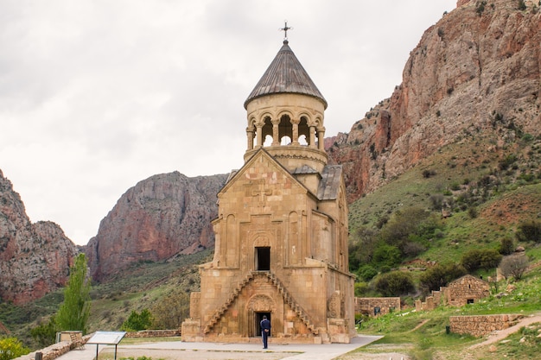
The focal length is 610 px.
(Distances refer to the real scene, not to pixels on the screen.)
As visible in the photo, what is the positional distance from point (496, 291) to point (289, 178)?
1505 centimetres

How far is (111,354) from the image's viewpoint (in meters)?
16.6

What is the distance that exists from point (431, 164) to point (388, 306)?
34.8m

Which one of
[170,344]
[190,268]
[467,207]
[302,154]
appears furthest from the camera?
[190,268]

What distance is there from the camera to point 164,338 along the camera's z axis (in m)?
24.6

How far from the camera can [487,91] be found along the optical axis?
76250 millimetres

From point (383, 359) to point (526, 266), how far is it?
79.2 ft

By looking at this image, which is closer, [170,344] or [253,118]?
[170,344]

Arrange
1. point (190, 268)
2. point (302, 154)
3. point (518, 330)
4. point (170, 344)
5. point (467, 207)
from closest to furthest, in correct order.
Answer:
point (518, 330) < point (170, 344) < point (302, 154) < point (467, 207) < point (190, 268)

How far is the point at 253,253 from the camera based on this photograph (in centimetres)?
2300

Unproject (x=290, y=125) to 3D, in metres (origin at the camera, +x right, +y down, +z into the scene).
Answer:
(0.95, -2.54, 28.64)

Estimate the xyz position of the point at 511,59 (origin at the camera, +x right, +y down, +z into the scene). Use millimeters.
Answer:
(29777, -14969, 75938)

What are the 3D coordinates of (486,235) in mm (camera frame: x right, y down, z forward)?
(18164, 4641, 51500)

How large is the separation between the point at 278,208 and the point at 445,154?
56153 millimetres

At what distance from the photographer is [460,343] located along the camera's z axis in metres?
17.6

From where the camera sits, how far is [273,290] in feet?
72.0

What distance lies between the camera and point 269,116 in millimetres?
25547

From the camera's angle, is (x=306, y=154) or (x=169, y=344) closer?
(x=169, y=344)

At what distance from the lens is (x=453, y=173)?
231 feet

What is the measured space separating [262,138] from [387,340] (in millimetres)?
10111

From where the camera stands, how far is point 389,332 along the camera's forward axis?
27.4m

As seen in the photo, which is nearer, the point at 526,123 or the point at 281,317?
the point at 281,317

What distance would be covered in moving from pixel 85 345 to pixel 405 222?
1746 inches
